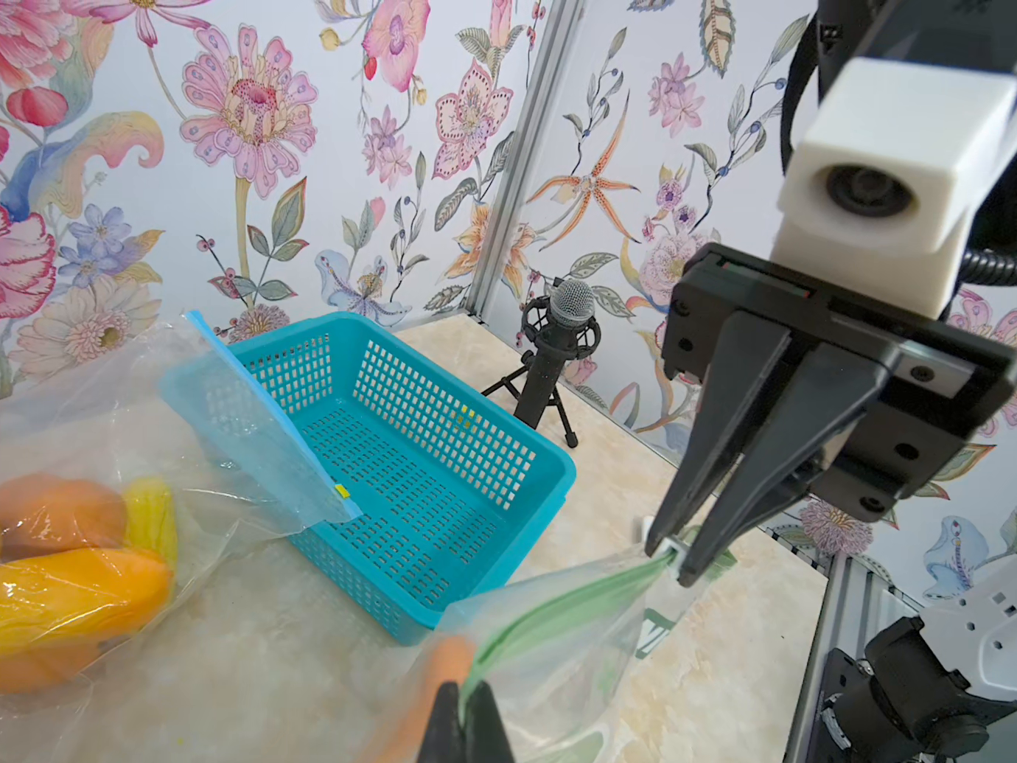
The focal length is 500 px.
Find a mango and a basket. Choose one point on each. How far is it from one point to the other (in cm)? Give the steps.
Mango: pixel (77, 597), depth ≈ 28.0 cm
Basket: pixel (455, 481), depth ≈ 59.2 cm
Offset across the image ≈ 20.9 cm
Depth offset = 59.2 − 28.0 = 31.2 cm
Distance = √(offset across the image² + depth offset²) = √(20.9² + 31.2²) = 37.6 cm
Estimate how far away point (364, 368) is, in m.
0.62
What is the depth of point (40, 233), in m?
0.44
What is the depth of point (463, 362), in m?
0.83
